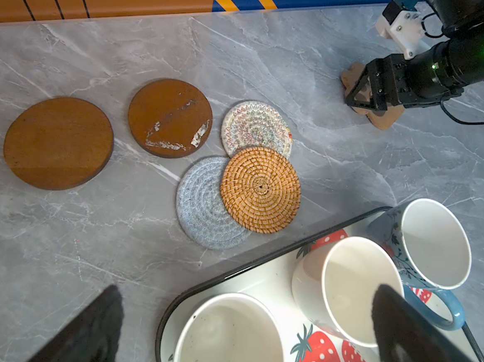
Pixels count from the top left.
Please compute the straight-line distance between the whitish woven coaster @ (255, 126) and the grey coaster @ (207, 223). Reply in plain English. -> 0.147 metres or so.
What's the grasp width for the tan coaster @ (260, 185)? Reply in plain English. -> My estimate is 0.106 metres.
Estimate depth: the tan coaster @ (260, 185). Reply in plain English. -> 0.367 metres or so.
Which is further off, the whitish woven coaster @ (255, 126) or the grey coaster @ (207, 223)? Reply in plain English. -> That would be the whitish woven coaster.
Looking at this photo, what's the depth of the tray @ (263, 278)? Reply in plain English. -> Close to 0.326 metres.
